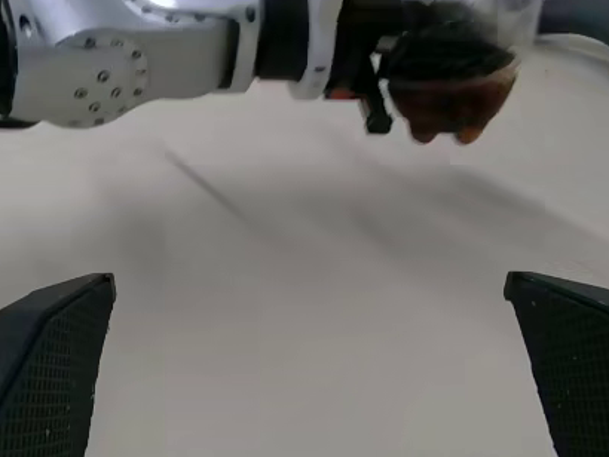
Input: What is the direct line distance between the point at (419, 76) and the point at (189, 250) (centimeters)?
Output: Approximately 16.3 centimeters.
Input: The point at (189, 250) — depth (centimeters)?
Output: Around 33.9 centimeters.
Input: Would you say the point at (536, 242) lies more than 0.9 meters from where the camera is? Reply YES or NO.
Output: NO
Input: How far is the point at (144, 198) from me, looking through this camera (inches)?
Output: About 14.8 inches.
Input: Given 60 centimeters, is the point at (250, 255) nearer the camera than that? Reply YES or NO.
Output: YES
